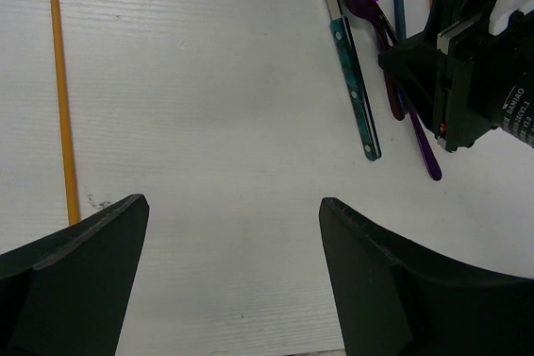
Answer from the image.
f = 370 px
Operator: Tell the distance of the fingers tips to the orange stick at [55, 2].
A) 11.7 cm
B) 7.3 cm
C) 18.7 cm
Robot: C
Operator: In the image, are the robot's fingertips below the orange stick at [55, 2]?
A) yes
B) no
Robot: A
